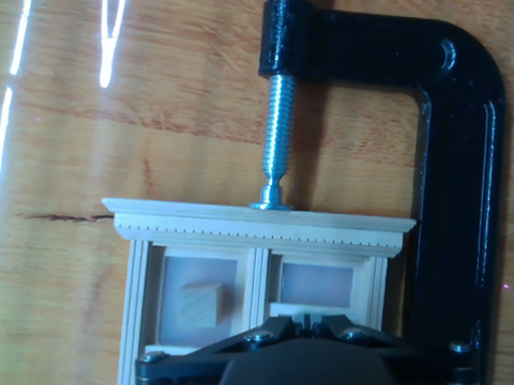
The estimated width of the small wooden knob is 21 mm.
The clamp screw located at (278, 139) lies at a distance from the small wooden knob located at (200, 303) of about 94 mm.
